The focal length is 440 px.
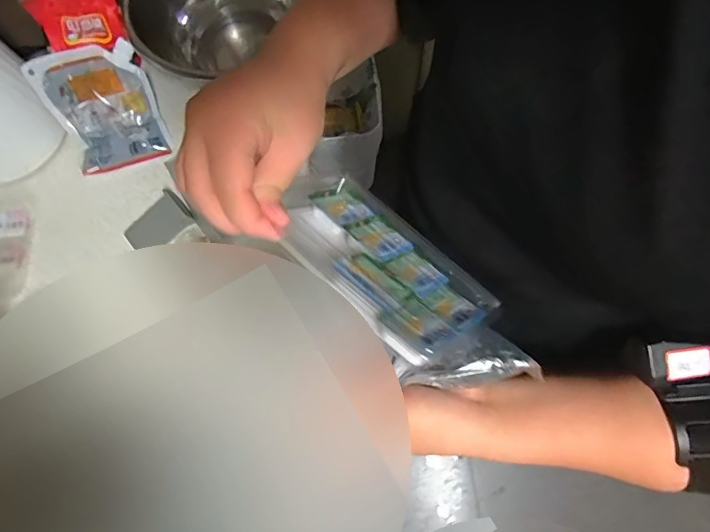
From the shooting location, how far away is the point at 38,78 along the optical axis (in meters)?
0.630

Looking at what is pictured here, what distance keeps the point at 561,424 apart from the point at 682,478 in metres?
0.081

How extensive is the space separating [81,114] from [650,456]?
791 mm

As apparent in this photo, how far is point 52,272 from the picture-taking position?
648 mm

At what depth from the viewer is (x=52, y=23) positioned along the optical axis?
1.978ft

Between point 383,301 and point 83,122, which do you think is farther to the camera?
point 83,122

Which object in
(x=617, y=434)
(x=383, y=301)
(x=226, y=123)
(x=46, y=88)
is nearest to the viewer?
(x=226, y=123)

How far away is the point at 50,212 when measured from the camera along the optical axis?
68.2 cm

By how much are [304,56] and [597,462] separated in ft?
1.051

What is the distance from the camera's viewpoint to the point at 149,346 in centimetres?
65.7

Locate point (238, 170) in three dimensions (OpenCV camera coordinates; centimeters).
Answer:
(-6.1, -5.0, 23.5)

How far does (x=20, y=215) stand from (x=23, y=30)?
0.265 m

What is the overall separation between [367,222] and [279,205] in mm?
84

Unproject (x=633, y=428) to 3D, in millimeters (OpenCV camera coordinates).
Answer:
(185, 107, 282)

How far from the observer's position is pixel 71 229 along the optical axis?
2.215 ft

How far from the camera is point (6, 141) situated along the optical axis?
64.0cm

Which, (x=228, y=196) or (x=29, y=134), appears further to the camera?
(x=29, y=134)

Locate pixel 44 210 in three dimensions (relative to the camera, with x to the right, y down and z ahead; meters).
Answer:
(-0.459, -0.082, 0.682)

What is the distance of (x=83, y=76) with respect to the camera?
64.7cm

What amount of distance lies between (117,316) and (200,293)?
11.2cm

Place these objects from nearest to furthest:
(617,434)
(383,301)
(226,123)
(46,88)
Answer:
(226,123) < (383,301) < (617,434) < (46,88)

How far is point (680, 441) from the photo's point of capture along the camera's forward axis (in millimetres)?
273
